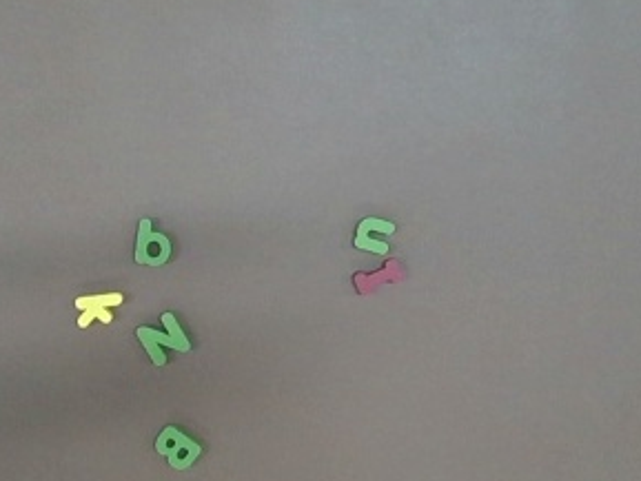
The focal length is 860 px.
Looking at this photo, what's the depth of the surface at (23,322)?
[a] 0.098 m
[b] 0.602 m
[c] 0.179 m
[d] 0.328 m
[b] 0.602 m
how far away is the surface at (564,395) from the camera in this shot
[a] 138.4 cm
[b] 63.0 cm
[b] 63.0 cm
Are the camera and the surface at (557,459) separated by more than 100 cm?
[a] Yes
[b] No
[b] No
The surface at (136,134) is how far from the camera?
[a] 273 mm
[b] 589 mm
[b] 589 mm
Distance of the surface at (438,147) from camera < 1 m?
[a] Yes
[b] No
[a] Yes
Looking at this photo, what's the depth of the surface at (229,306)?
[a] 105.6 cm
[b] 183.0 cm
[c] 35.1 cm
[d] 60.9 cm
[d] 60.9 cm
